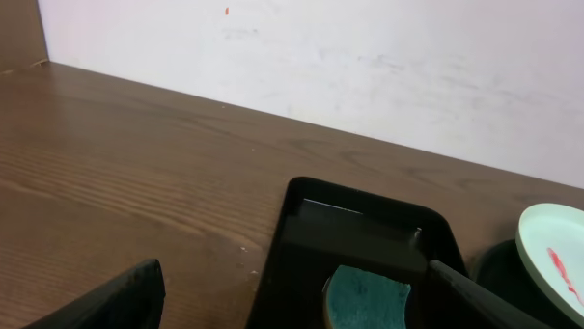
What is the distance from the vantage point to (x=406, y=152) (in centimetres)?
58.2

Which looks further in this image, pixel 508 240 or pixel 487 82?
pixel 487 82

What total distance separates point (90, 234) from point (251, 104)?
0.37m

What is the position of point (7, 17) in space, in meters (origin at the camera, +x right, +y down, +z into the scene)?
(-0.463, -0.238, 0.510)

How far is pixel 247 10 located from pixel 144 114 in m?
0.24

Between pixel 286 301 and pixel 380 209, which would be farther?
pixel 380 209

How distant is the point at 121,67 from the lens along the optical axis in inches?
23.08

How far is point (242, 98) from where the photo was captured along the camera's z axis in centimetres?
58.9

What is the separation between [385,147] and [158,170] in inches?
15.46

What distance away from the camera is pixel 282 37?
1.715 ft

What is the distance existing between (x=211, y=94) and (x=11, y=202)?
1.166 feet

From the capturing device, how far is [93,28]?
55.5 cm

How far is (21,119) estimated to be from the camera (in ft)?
1.40

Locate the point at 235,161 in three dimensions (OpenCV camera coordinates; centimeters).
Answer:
(-8.1, -0.4, 44.6)

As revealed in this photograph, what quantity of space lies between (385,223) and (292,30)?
13.39 inches

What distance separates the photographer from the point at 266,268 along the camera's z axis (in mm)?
274

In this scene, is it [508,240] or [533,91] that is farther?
[533,91]

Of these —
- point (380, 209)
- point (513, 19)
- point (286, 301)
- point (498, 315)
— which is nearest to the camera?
point (498, 315)

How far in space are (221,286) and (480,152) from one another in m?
0.54

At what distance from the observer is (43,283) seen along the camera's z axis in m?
0.24

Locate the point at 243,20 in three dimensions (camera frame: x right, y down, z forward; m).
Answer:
(-0.080, -0.237, 0.516)

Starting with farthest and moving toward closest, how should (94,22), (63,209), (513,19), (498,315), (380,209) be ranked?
1. (94,22)
2. (513,19)
3. (380,209)
4. (63,209)
5. (498,315)

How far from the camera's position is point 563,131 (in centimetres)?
54.9
